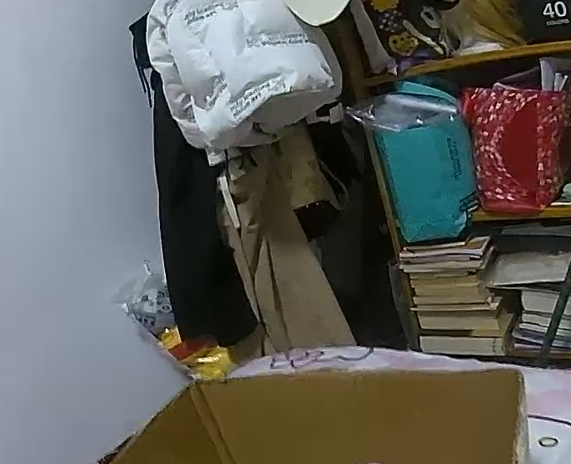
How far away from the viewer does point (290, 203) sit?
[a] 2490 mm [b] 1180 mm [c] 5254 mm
b
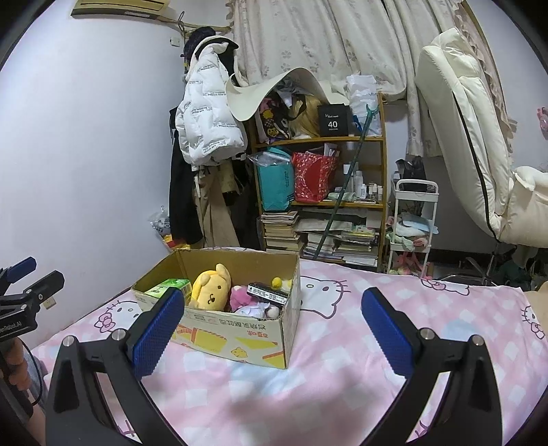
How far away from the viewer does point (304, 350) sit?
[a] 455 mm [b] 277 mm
b
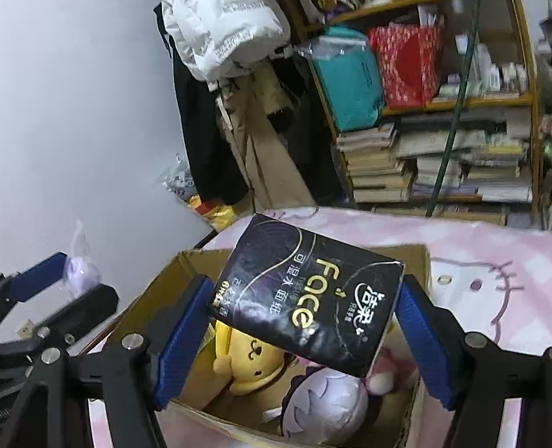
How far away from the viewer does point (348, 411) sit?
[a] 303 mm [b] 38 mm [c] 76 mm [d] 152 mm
d
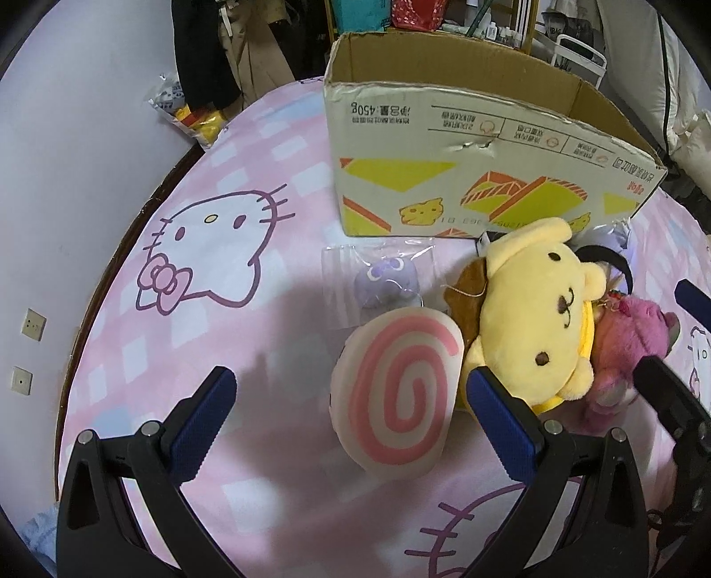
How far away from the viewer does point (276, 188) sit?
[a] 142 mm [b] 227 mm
b
